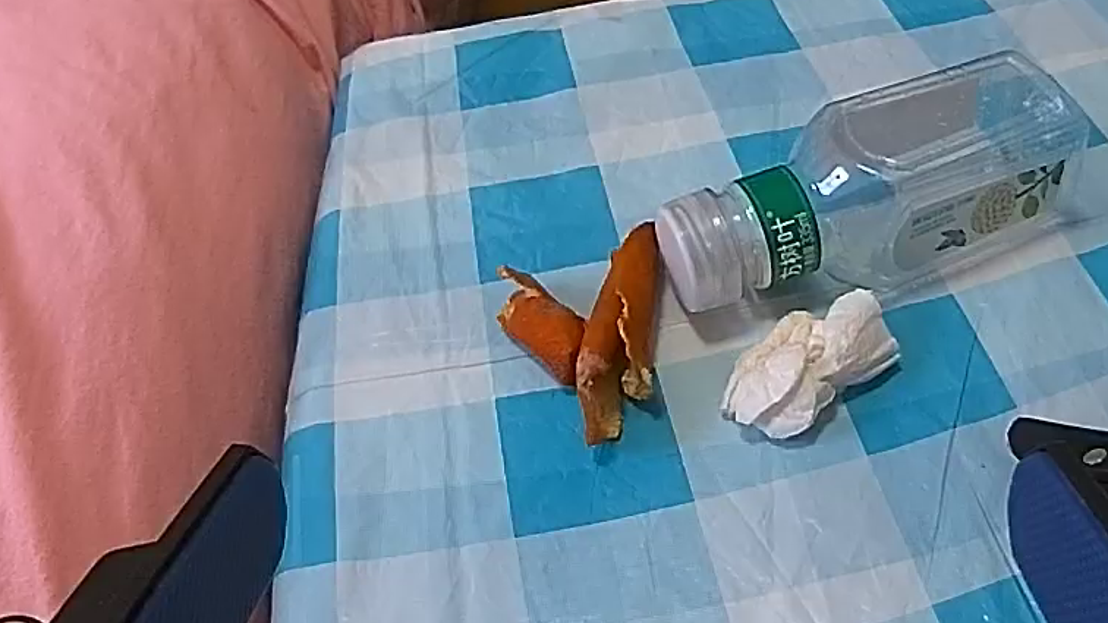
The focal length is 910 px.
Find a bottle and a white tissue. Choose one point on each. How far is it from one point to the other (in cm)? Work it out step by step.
Bottle: at (905, 183), depth ≈ 28.6 cm
White tissue: at (806, 362), depth ≈ 27.2 cm
Difference across the image ≈ 6.5 cm
Depth difference = 28.6 - 27.2 = 1.4 cm
Distance = √(difference across the image² + depth difference²) = √(6.5² + 1.4²) = 6.6 cm
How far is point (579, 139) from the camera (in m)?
0.390
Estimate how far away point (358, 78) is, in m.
0.434
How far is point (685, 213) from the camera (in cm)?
29.3
